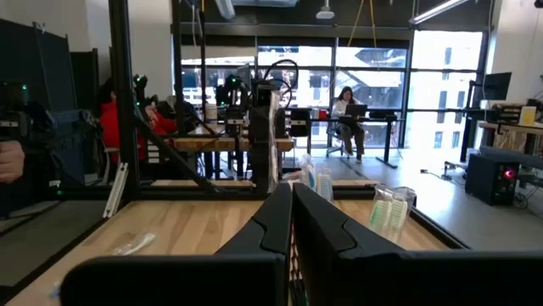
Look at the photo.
Which is nearer to us in this shot, the surface at (51,150) or the surface at (339,17)?
The surface at (51,150).
closest to cam between the surface at (195,154) and the surface at (540,195)?
The surface at (195,154).
How far is the surface at (69,76) from where the picture was taken?
About 3.15 m.
From the camera, how far is the surface at (480,116)?
About 3.58 m.
Depth of the surface at (165,91) from the viewer?
About 3.59 m.
